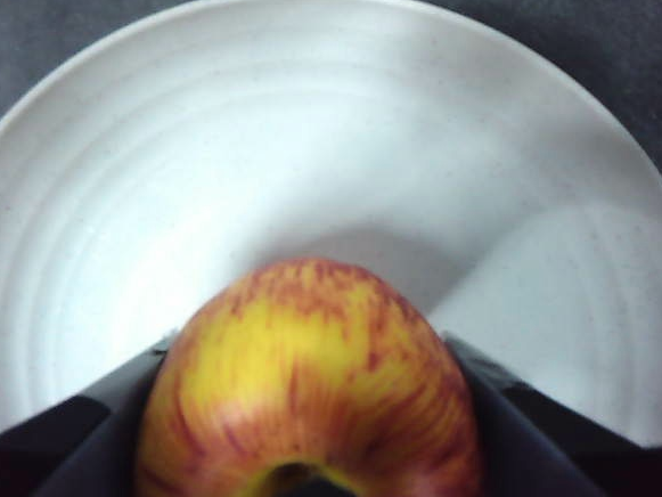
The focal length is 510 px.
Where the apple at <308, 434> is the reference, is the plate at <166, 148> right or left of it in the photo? left
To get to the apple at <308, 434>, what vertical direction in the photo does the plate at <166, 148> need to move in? down
